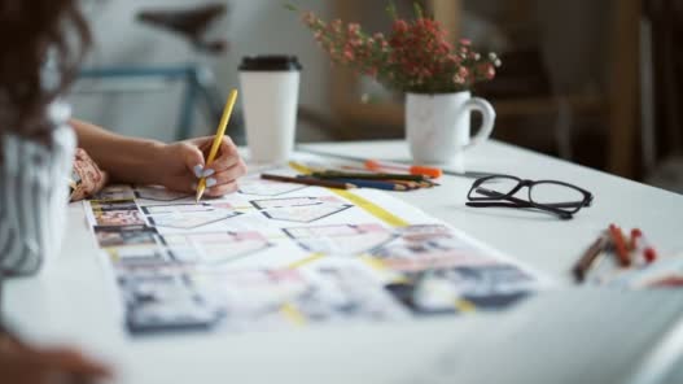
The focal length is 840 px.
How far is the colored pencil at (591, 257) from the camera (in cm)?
79.3
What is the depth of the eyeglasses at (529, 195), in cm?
106.9
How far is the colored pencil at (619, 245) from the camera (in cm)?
82.6
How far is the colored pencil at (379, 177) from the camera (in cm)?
119.5
